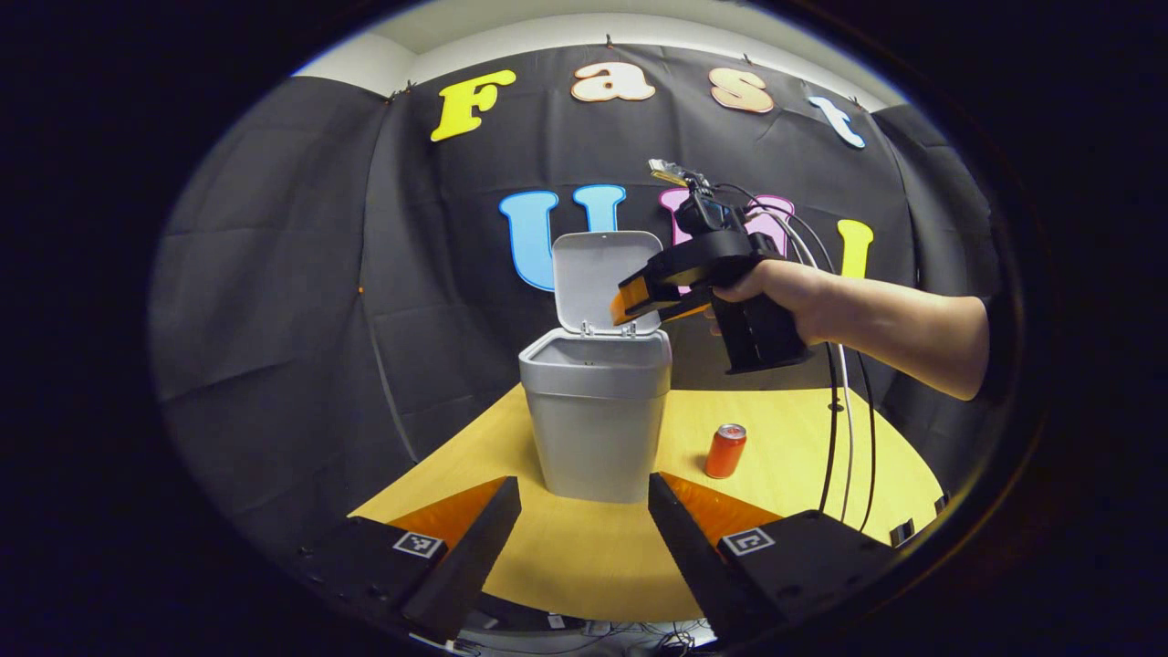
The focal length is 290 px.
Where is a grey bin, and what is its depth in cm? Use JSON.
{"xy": [598, 429], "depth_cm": 38.2}
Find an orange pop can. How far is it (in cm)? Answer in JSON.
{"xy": [726, 451], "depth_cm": 44.9}
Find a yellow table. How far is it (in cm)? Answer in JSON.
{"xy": [785, 438], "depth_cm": 53.8}
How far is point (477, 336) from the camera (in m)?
0.90
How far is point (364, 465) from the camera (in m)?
0.66
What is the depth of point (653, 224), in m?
0.66
